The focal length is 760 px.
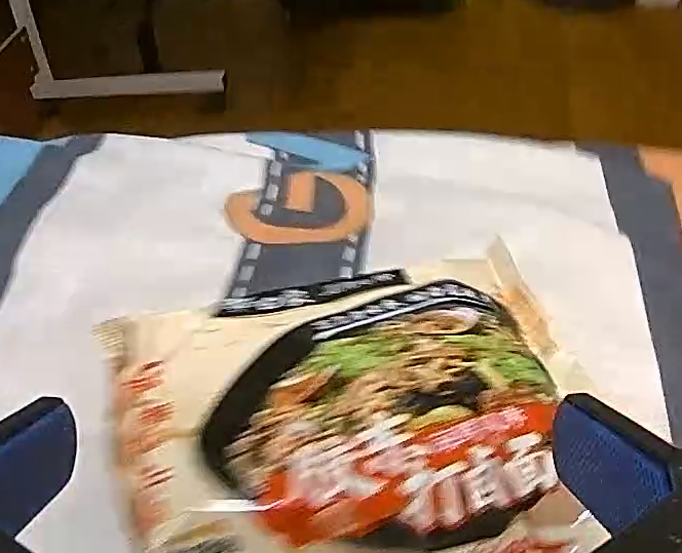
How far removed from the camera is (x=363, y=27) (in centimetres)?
144.4

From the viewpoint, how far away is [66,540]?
257 millimetres

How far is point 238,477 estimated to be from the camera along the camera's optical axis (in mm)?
222

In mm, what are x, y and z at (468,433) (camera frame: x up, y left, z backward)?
(-48, -39, -228)

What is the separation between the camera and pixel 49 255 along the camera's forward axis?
15.30 inches

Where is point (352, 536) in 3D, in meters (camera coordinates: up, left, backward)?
(-0.074, -0.004, -0.209)

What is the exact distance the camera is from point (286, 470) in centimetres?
22.2

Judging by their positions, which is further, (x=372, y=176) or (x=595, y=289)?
(x=372, y=176)

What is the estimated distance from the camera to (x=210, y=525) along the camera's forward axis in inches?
8.23

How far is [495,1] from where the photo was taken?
1.473 meters

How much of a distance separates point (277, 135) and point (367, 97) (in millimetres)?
836

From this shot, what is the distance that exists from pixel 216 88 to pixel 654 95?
0.749 m

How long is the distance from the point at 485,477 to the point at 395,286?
93 mm

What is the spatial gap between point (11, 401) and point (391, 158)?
239 mm

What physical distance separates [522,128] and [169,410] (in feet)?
3.327

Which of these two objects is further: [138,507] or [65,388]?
[65,388]

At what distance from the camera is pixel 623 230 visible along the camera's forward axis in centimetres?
34.1

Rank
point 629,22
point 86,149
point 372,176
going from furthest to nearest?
point 629,22
point 86,149
point 372,176

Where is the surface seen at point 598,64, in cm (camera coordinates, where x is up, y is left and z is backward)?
(37.5, -46.4, -128.2)

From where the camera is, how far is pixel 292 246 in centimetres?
37.4

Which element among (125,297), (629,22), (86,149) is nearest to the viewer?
(125,297)

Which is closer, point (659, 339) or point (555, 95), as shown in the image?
point (659, 339)

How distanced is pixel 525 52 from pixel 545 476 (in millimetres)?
1227
